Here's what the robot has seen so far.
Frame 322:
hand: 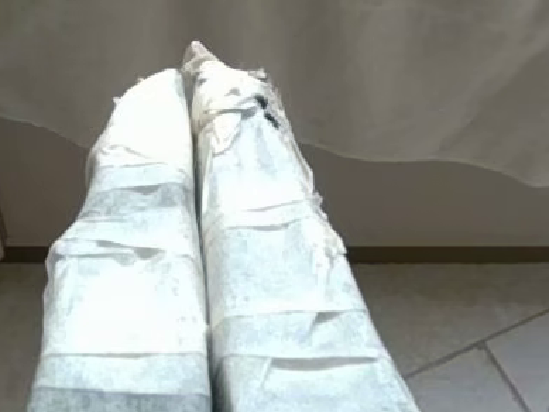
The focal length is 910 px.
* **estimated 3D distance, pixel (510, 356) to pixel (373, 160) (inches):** 10.1
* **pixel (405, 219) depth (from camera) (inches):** 27.4
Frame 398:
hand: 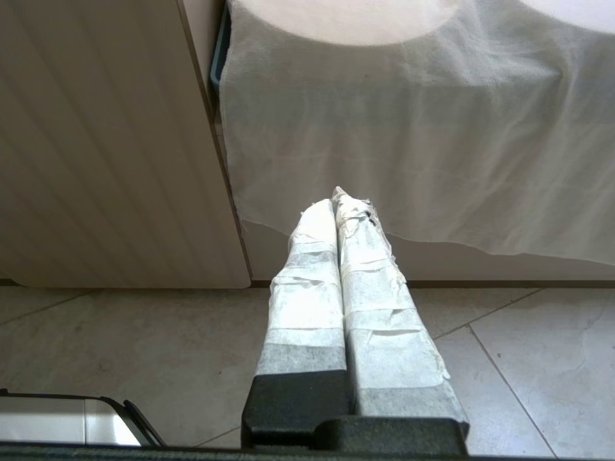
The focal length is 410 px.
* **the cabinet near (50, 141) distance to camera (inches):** 16.0
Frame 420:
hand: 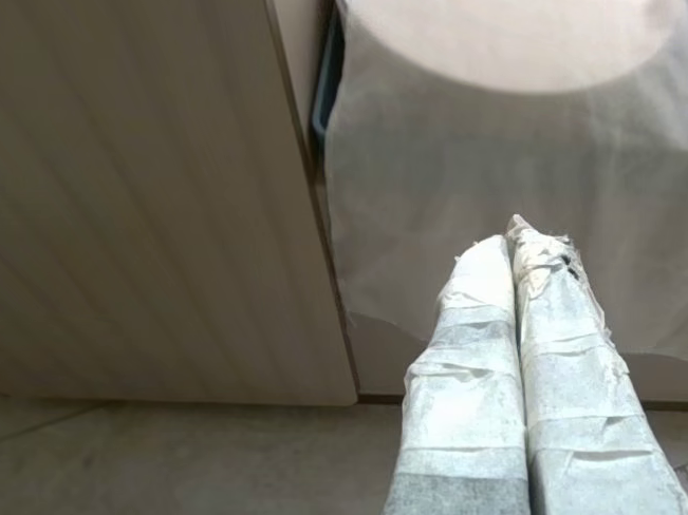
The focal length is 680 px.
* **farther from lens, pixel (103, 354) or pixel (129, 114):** pixel (103, 354)
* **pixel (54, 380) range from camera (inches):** 30.7
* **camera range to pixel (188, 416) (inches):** 32.9
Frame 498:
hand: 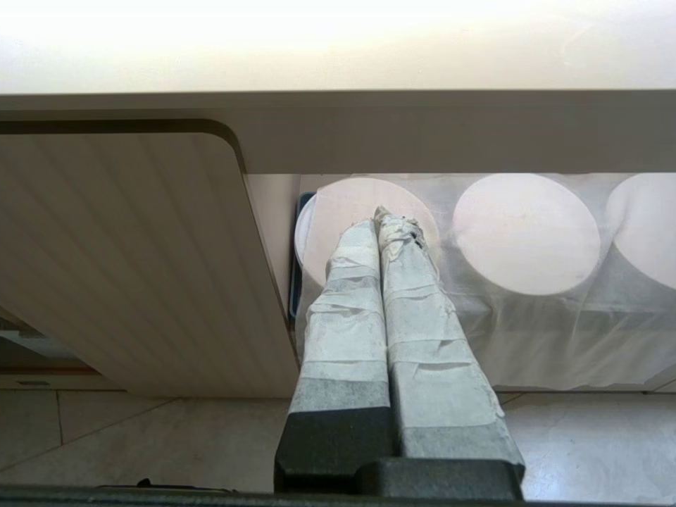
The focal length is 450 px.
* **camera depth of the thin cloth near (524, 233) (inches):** 29.7
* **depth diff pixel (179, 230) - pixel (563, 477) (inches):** -20.2
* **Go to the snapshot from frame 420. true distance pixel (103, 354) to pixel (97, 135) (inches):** 13.1
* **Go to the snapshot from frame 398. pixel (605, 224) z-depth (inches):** 21.0
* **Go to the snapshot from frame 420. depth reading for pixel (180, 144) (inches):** 17.2
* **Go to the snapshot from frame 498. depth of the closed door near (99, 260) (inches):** 20.5
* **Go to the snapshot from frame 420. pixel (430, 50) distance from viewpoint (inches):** 16.6
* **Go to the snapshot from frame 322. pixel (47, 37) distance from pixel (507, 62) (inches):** 9.7
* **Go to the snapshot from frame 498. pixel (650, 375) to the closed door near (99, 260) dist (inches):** 41.0
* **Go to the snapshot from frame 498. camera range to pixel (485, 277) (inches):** 28.3
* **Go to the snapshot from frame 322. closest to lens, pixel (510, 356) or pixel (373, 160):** pixel (373, 160)
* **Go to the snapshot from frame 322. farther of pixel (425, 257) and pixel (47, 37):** pixel (425, 257)
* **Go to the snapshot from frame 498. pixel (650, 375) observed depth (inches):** 36.3
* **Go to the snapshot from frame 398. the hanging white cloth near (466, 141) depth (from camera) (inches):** 16.4
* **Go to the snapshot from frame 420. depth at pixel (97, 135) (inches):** 17.2
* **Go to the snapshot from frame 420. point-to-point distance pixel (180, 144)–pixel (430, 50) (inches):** 6.4
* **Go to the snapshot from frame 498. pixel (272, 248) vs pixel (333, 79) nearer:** pixel (333, 79)
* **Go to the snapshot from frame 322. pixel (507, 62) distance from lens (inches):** 20.1
